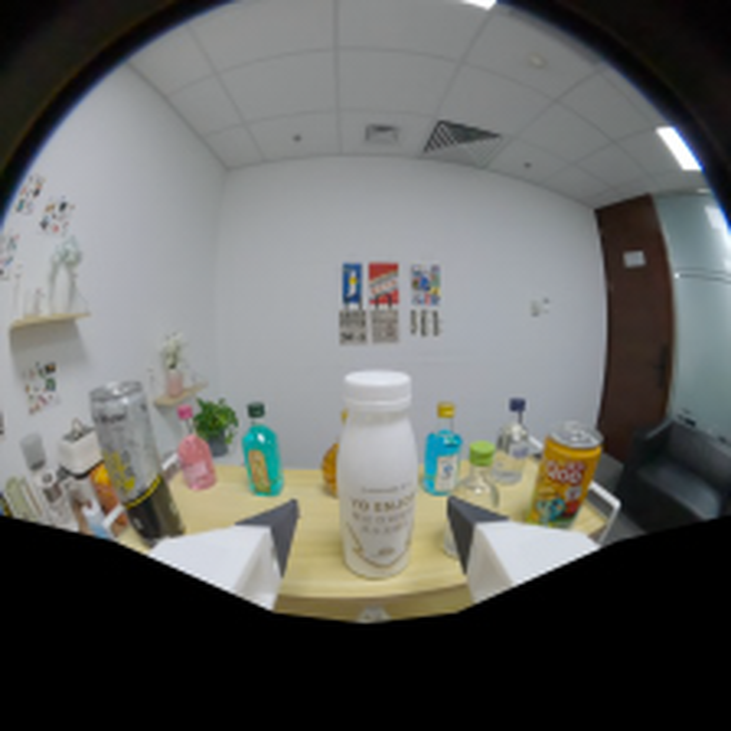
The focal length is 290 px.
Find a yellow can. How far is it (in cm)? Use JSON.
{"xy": [562, 474], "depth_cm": 16.9}
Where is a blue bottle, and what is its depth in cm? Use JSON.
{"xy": [262, 451], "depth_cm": 26.4}
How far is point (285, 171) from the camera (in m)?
1.754
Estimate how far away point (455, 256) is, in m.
1.925
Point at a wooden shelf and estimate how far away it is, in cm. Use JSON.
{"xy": [311, 497], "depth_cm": 27.6}
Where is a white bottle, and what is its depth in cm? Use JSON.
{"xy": [376, 474], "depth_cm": 15.2}
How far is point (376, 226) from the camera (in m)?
1.867
